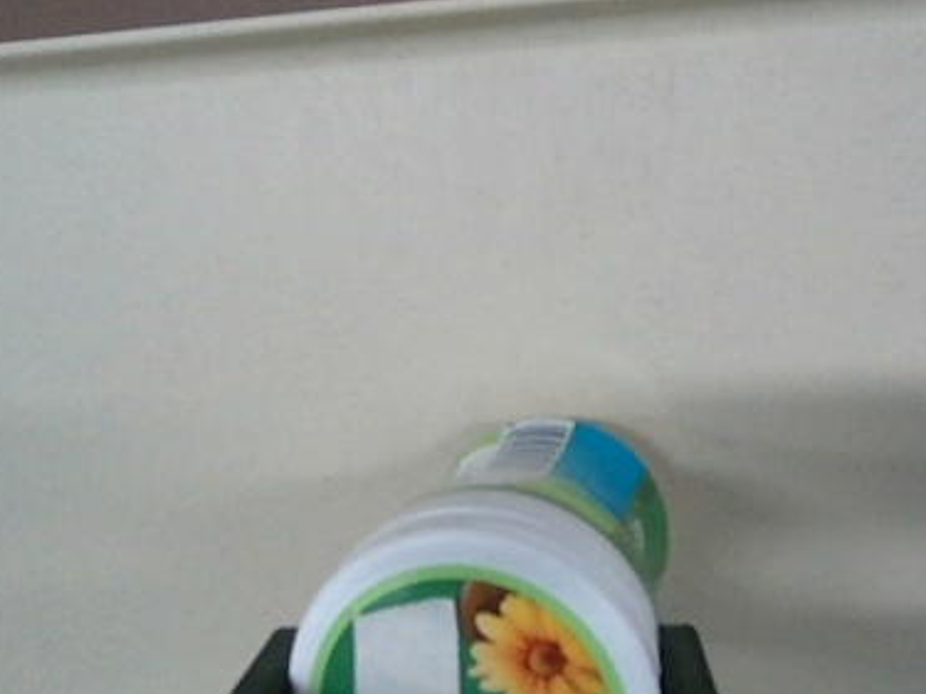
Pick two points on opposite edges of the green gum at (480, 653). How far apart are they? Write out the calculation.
Real size ≈ 5.2 cm
Endpoints: (292, 647), (660, 660)
Apparent size = √((660 - 292)² + (660 - 647)²) = 368 px
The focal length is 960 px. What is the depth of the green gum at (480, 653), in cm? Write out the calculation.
Depth = focal length · real size / apparent size = 960 · 5.2 / 368 = 13.6 cm
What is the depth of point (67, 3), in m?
0.225
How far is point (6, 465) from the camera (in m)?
0.236
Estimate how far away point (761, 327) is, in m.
0.206
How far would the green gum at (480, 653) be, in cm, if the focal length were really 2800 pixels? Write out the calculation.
Depth = focal length · real size / apparent size = 2800 · 5.2 / 368 = 39.6 cm
